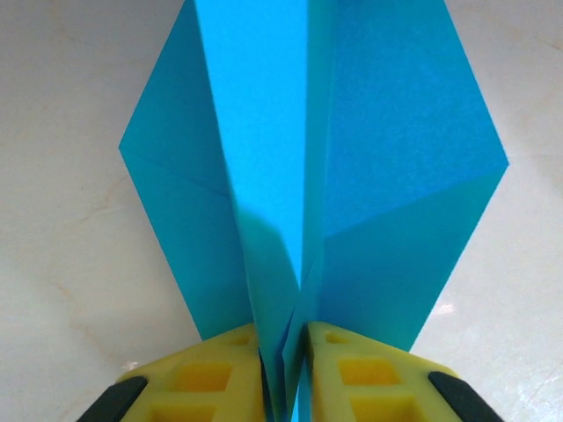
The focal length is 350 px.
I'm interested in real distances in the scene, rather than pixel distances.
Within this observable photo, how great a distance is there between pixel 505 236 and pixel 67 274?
0.450 feet

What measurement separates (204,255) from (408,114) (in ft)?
0.224

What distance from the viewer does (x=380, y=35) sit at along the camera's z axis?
0.306 ft

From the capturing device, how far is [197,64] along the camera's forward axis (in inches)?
3.53

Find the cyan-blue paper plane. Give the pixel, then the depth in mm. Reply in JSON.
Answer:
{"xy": [352, 149], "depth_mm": 94}

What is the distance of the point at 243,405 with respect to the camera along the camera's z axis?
56mm

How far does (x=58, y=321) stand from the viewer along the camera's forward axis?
0.097m

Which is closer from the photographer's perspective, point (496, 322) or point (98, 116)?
point (98, 116)

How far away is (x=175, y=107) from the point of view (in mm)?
91

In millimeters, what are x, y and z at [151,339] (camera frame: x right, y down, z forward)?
(-38, 38, 102)

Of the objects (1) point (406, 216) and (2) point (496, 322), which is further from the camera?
(2) point (496, 322)

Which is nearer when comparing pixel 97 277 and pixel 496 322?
pixel 97 277

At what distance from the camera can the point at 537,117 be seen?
11.3cm

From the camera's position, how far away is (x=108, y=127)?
0.094 metres

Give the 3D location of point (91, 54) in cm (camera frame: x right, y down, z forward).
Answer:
(-5.1, -4.2, 9.2)

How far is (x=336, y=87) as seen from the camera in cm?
9.3

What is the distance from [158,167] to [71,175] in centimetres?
2.5
